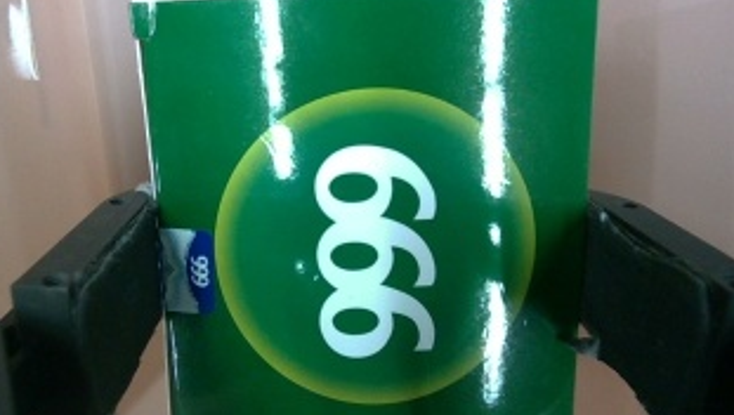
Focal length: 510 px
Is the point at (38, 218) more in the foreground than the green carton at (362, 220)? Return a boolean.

false

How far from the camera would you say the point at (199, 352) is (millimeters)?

around 89 mm

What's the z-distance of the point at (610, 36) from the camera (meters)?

around 0.190 m

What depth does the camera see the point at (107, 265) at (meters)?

around 0.068 m

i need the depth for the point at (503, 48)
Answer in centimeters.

around 8.0 cm

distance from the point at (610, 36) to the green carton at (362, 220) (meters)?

around 0.151 m

